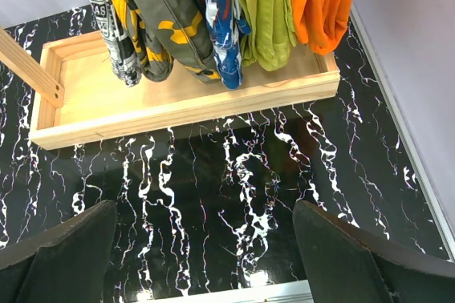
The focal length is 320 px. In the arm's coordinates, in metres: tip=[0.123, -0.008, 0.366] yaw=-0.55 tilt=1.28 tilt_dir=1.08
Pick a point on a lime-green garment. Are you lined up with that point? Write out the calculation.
Lime-green garment: pixel (265, 0)
Spot straight below the gripper: (257, 272)
Gap right in the image ~ 0.045 m
Gap up in the image ~ 0.260 m
Image right, in the arm's axes = (cos(yaw), sin(yaw)) = (cos(-0.55), sin(-0.55)) = (0.853, -0.523)
Image up, in the arm's axes = (-sin(yaw), cos(yaw)) = (0.523, 0.853)
Move = gap right * image right + gap up * image up = 0.045 * (0.853, -0.523) + 0.260 * (0.523, 0.853) = (0.174, 0.198) m
New position = tip + move = (0.123, -0.008) + (0.174, 0.198) = (0.297, 0.190) m
Length of the move = sqrt(0.174**2 + 0.198**2) = 0.264 m
Lined up (within 0.02 m)? 0.264 >= 0.02, so no
